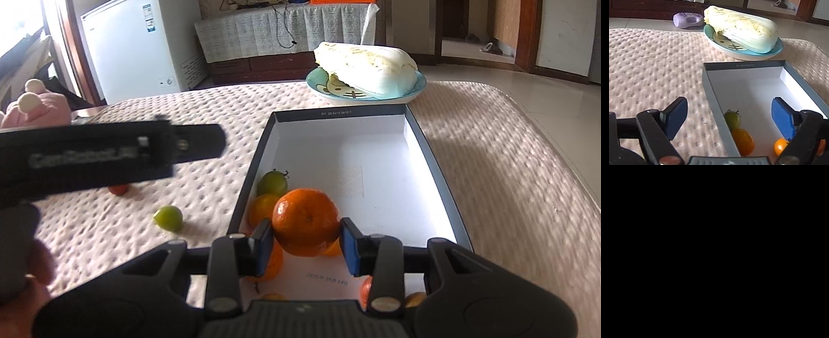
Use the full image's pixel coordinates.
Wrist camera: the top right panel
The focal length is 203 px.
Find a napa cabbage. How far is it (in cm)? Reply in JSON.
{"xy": [744, 28], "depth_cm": 46.8}
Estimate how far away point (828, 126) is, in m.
0.091
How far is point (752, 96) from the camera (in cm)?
35.1
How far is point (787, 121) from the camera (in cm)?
11.2
